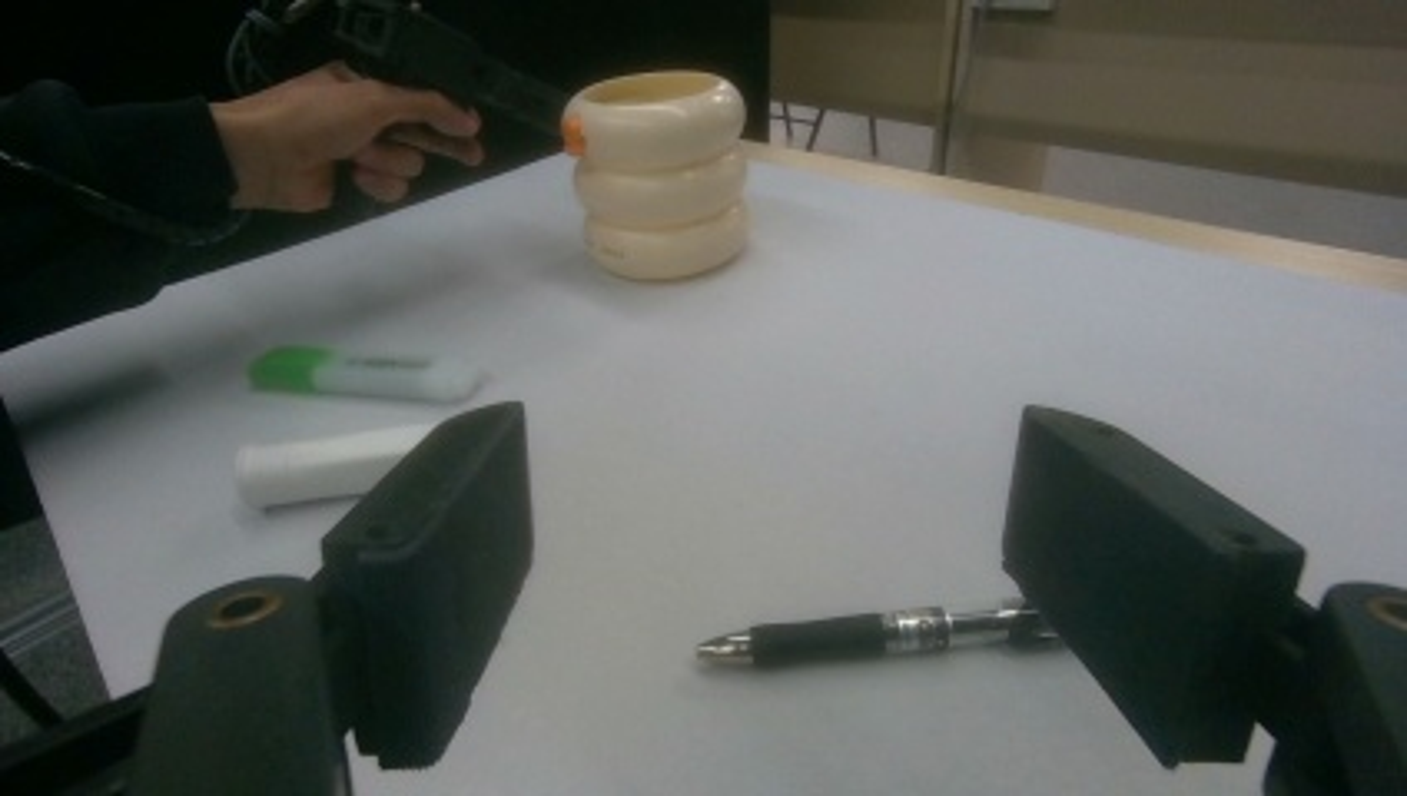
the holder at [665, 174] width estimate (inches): 3.7
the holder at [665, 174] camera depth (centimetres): 38.6
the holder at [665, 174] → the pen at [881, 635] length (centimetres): 26.9
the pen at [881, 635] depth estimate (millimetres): 207
